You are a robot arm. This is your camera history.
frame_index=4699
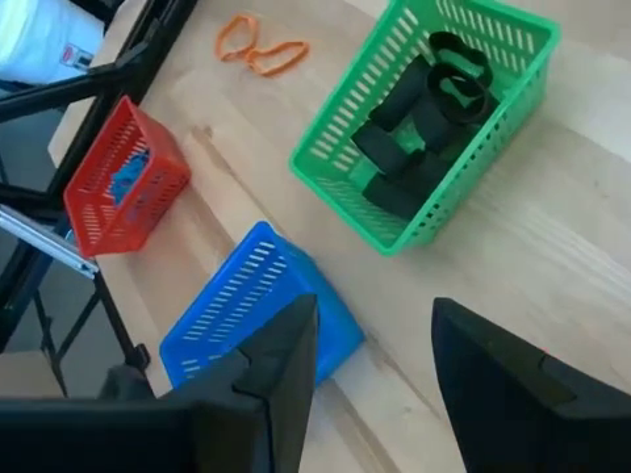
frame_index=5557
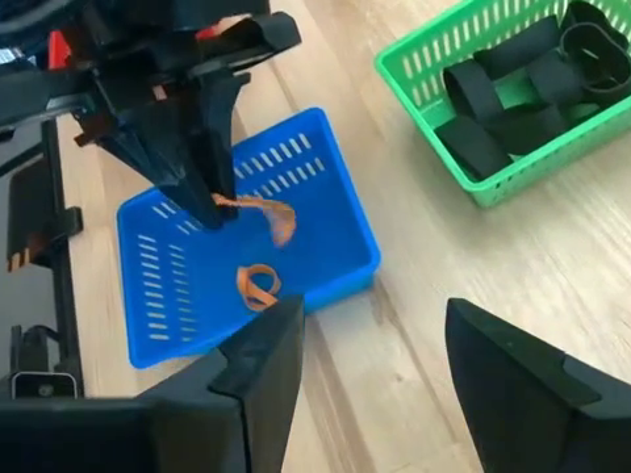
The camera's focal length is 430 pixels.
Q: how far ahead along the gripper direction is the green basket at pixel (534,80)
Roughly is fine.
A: About 7 inches, forward only.
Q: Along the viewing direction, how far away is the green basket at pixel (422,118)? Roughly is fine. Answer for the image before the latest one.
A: The green basket at pixel (422,118) sits about 11 inches away.
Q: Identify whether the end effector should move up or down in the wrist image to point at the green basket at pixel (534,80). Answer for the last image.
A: Shift up, then it points at the green basket at pixel (534,80).
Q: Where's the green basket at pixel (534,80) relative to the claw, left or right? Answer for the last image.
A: For the green basket at pixel (534,80), it's right.
